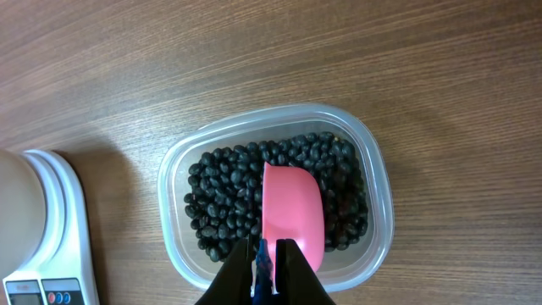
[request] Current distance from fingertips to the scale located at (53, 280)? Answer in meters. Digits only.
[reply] 0.364
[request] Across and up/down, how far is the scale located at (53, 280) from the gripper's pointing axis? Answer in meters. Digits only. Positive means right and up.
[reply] (-0.257, -0.203)
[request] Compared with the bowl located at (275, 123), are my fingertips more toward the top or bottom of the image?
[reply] bottom
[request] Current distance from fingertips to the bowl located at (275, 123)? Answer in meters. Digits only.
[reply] 0.101
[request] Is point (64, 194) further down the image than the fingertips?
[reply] no
